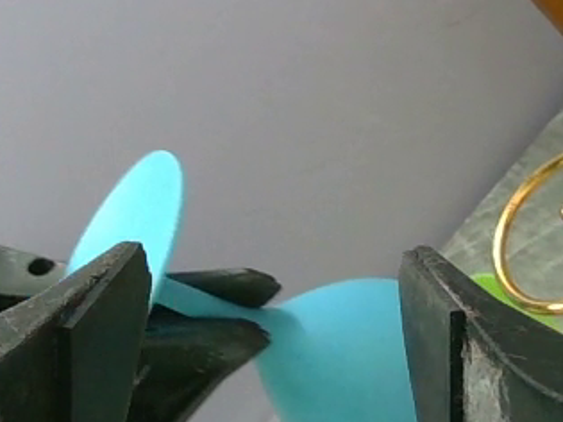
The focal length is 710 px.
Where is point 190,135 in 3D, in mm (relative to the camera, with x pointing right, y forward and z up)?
(-85, 659, 72)

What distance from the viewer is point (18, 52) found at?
0.594m

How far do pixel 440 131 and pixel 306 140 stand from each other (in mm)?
145

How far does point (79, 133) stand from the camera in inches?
24.95

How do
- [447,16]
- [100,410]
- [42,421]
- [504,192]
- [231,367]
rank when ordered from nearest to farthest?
[42,421]
[100,410]
[231,367]
[447,16]
[504,192]

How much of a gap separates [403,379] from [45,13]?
0.482 m

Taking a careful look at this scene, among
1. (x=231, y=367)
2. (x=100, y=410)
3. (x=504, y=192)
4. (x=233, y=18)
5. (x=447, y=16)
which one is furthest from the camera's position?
(x=504, y=192)

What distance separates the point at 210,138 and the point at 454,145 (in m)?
0.259

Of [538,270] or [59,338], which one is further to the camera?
[538,270]

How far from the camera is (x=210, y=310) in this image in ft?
0.722

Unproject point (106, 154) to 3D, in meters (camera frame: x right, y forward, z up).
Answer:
(-0.160, 0.647, 0.052)

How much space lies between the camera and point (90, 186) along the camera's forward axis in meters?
0.656

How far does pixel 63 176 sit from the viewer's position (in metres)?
0.646

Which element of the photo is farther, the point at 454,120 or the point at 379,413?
the point at 454,120

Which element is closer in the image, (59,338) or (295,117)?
(59,338)

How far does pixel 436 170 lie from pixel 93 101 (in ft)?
1.166

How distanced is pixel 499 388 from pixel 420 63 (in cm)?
64.3

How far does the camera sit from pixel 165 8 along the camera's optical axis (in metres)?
0.608

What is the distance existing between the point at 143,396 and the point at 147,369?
0.048 ft

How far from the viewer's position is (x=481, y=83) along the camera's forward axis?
0.713 m

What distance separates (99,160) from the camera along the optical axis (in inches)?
25.50

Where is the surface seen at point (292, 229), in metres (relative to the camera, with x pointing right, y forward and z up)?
(0.011, 0.725, -0.019)

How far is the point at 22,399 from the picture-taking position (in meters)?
0.085
